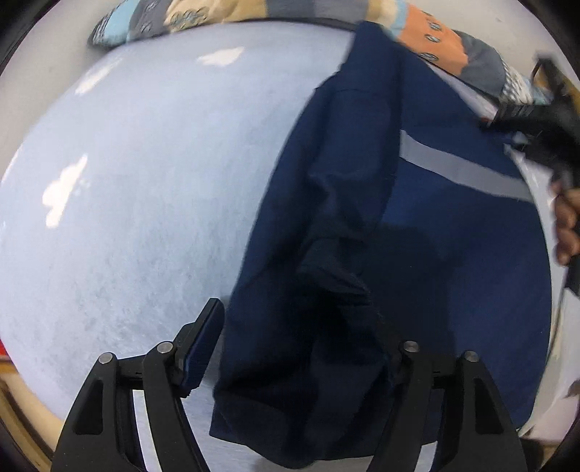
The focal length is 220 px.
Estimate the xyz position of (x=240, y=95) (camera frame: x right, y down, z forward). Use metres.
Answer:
(-0.051, -0.159, 0.199)

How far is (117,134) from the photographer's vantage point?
0.595 ft

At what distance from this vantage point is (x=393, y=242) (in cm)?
13.3

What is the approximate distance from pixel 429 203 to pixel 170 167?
210mm

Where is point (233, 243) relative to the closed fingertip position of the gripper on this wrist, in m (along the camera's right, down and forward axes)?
(-0.035, -0.035, 0.011)

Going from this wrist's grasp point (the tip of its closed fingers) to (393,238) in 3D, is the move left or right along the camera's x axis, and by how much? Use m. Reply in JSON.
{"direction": "right", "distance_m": 0.069}

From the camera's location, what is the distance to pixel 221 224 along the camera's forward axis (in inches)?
5.73

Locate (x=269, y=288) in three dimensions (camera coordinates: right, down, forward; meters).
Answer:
(-0.009, 0.022, 0.109)

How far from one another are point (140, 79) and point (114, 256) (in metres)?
0.316

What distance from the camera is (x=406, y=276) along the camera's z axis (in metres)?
0.122

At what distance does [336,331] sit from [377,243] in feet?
0.204

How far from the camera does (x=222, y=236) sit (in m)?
0.142

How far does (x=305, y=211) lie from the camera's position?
0.412 feet

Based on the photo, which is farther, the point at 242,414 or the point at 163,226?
the point at 163,226

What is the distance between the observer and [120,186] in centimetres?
15.5

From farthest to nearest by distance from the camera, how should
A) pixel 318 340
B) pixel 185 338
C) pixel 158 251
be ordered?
pixel 158 251 → pixel 318 340 → pixel 185 338

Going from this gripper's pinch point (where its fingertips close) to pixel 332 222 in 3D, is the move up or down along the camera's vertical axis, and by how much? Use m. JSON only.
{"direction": "up", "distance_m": 0.047}

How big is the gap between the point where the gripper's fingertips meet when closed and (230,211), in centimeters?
7.1

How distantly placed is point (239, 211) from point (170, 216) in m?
0.052

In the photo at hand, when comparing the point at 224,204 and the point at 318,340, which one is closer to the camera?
the point at 318,340

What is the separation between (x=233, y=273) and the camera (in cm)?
13.5

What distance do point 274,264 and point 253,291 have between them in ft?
0.058

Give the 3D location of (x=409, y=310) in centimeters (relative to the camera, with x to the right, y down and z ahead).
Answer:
(7.1, 3.9, 11.4)

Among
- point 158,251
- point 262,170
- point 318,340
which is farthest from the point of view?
point 262,170

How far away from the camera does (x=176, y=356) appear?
2.65 inches

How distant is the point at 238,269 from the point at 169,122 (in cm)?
17.5
